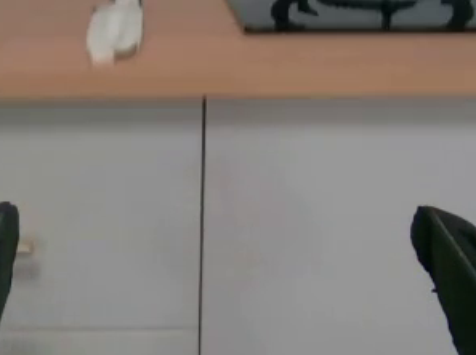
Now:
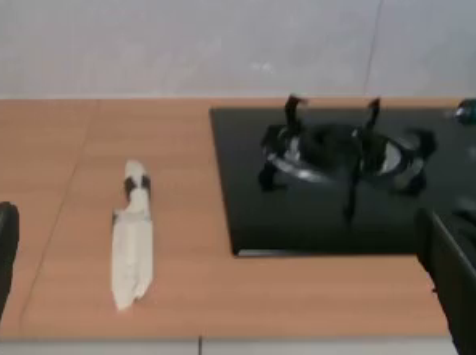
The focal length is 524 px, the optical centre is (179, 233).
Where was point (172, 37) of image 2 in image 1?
out of view
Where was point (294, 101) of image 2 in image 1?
out of view
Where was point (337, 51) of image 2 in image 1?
out of view
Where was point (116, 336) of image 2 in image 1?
[91, 93]
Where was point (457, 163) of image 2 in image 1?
out of view
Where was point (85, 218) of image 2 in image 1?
[59, 19]
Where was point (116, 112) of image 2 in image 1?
out of view
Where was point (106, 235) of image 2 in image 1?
[83, 20]
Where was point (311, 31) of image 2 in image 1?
out of view
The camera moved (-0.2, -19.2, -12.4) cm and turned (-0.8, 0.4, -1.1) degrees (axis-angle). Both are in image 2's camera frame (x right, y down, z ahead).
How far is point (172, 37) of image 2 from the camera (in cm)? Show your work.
Match in image 1: out of view, so can't triangulate
Depth ≈ 90.9 cm
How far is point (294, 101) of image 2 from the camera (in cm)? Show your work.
Match in image 1: out of view, so can't triangulate
Depth ≈ 79.6 cm
